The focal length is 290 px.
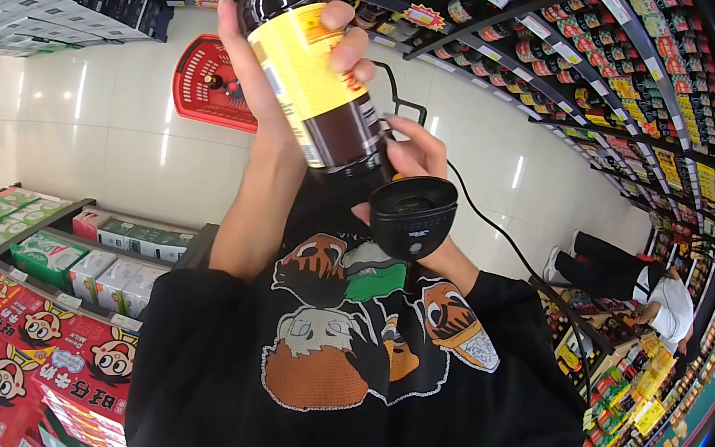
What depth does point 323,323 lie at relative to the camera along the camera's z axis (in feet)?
0.85

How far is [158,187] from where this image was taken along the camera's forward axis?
51.71 inches

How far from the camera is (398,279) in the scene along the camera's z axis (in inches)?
12.15

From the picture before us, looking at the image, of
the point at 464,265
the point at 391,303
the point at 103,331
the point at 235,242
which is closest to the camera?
the point at 391,303

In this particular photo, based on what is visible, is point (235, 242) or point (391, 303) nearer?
point (391, 303)

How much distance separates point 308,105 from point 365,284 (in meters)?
0.19

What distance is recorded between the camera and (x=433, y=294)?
300 millimetres

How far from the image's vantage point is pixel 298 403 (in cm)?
17.6

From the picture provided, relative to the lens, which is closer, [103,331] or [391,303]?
[391,303]

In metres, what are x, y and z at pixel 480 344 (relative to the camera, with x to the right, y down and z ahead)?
(0.121, 0.112, 0.243)

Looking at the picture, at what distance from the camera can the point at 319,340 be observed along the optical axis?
0.779ft

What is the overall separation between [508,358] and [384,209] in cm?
20.1

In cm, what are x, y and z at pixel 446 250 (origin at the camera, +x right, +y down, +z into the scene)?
(11.4, 3.3, 35.8)

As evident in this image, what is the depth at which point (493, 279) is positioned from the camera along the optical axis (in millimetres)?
384

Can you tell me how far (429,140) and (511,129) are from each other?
4.764 ft

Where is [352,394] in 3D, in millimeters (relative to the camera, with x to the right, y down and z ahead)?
(1, 126, 191)

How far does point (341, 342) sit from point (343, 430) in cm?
8.3

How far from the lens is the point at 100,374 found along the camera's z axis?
377mm

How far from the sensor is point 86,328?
0.45 meters

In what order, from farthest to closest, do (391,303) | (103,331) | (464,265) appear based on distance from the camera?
(103,331), (464,265), (391,303)

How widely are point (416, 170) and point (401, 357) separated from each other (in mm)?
150

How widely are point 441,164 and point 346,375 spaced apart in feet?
0.63
